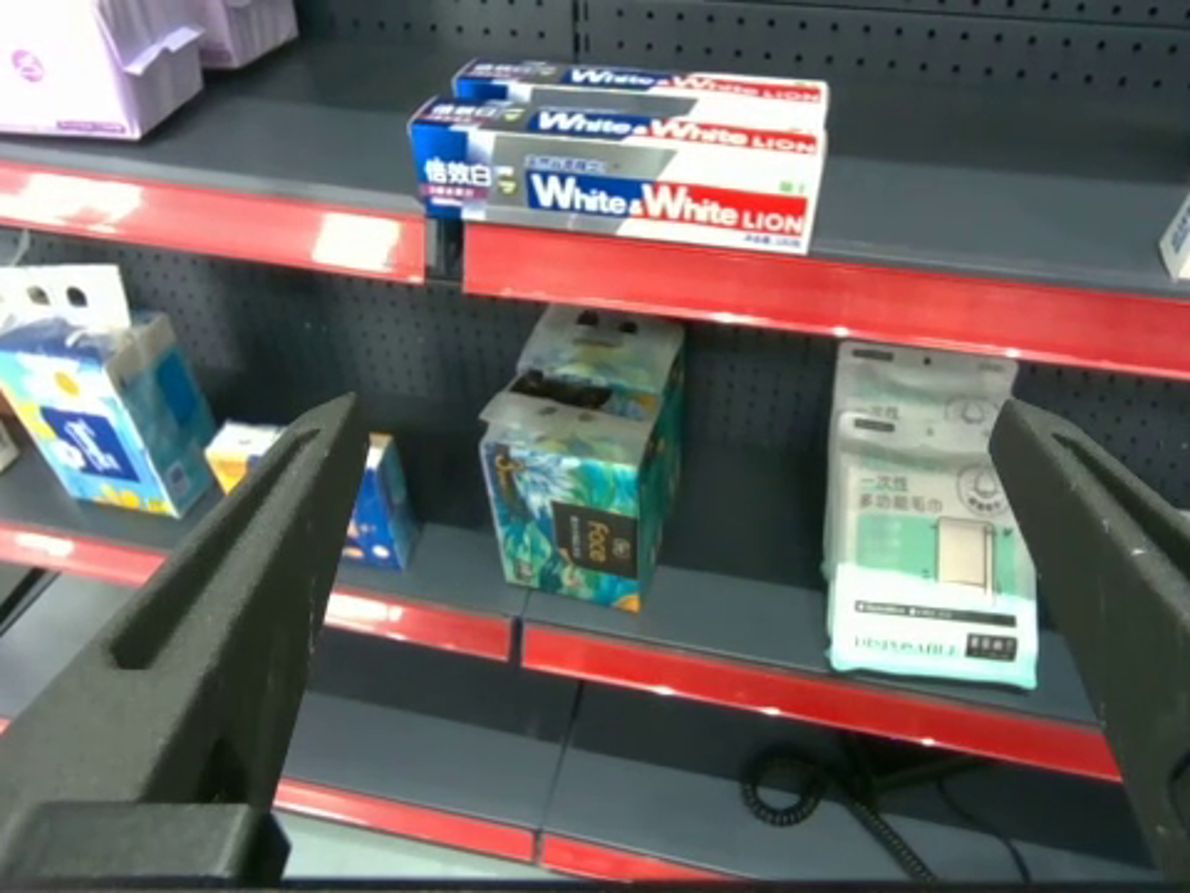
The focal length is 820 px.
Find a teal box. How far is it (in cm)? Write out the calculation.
Location: (97, 385)
Edge pixels: (61, 317), (184, 513)
Span in pixels = sqrt((184 - 61)^2 + (513 - 317)^2) = 231 px
Real span: about 20.5 cm
Depth = focal length * real span / span in pixels = 820 * 20.5 / 231 = 72.8 cm
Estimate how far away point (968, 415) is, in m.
0.764
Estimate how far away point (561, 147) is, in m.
0.429
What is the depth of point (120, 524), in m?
0.798
